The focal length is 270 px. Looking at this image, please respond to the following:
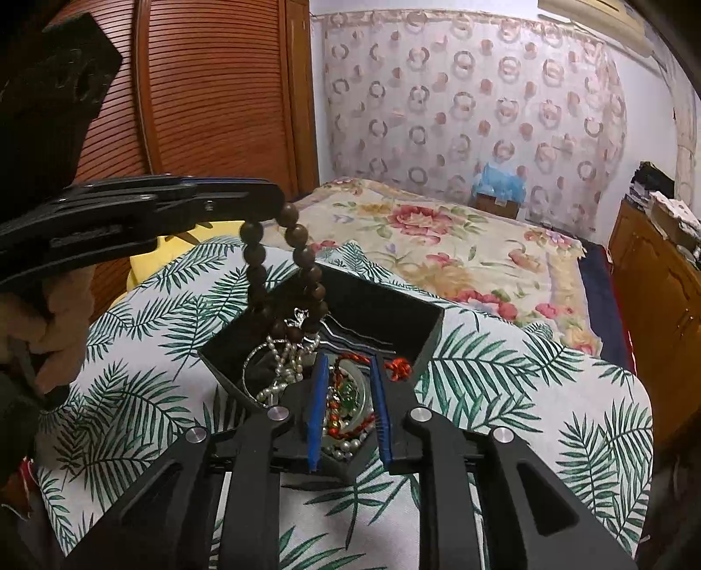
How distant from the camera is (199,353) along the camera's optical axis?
6.35 inches

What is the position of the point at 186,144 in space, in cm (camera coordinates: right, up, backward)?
(-56.3, 52.3, -69.9)

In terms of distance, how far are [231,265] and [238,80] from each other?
0.95 m

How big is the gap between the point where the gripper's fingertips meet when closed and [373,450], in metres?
0.07

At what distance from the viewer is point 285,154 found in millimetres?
1154

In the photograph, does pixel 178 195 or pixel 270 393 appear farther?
pixel 270 393

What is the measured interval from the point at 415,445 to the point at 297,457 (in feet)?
0.11

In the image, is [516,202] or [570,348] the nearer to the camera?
[570,348]

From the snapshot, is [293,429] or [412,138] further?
[412,138]

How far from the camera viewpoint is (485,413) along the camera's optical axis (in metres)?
0.17

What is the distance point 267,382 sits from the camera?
8.02 inches

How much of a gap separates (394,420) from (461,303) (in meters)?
0.64

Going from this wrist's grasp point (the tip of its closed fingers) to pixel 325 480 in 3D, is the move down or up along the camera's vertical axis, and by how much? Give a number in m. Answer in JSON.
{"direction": "down", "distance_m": 0.085}

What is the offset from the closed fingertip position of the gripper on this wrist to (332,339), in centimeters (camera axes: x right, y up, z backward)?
(-1.6, -0.2, -10.9)

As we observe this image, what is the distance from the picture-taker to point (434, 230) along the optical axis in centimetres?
100.5

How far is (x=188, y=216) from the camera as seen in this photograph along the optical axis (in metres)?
0.09

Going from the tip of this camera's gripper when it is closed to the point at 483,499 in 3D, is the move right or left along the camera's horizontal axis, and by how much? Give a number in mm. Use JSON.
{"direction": "right", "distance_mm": 38}

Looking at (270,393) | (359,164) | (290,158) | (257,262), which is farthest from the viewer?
(359,164)

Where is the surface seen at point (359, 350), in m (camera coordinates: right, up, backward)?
(0.009, -0.047, -0.226)

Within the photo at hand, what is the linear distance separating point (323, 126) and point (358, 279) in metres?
2.22

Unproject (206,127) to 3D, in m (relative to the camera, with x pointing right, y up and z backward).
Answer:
(-0.519, 0.611, -0.740)

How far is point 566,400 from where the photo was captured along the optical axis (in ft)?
0.53

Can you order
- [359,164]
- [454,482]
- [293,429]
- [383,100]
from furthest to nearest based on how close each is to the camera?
[359,164] > [383,100] > [293,429] > [454,482]

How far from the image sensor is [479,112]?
135.2cm

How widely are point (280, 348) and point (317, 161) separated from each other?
2.31m

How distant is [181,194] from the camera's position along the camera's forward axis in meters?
0.08

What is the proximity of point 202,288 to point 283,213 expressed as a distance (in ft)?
0.80
